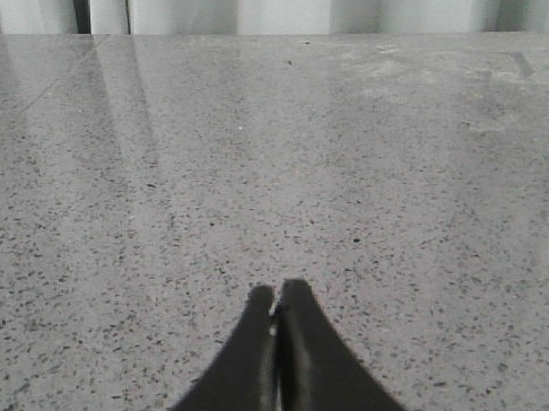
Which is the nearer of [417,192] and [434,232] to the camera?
[434,232]

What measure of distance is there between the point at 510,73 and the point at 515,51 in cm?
8.1

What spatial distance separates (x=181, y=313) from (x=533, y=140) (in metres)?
0.276

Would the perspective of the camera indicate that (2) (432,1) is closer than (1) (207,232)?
No

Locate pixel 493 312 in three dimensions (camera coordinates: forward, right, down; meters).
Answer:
(0.234, 0.090, 0.044)

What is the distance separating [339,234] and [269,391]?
0.208 meters

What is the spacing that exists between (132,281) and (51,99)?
267 millimetres

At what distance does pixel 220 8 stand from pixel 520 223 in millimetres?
460

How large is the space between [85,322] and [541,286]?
0.195 metres

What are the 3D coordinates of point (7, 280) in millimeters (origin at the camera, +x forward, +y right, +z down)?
(254, -119, 33)

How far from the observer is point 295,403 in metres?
0.083

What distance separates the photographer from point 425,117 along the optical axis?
1.369 ft

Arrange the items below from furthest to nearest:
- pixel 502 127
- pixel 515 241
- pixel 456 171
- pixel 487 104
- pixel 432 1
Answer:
pixel 432 1 → pixel 487 104 → pixel 502 127 → pixel 456 171 → pixel 515 241

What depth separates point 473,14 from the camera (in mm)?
630

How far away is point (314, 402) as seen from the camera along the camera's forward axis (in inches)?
2.89

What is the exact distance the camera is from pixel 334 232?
0.285 metres

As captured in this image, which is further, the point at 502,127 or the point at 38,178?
the point at 502,127

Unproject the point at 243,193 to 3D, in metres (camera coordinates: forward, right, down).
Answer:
(0.320, -0.018, -0.007)

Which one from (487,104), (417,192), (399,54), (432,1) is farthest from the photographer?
(432,1)

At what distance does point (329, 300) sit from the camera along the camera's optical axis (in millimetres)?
240

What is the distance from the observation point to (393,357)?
8.39 inches

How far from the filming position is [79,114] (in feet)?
1.409

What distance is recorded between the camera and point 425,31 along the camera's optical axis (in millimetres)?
644
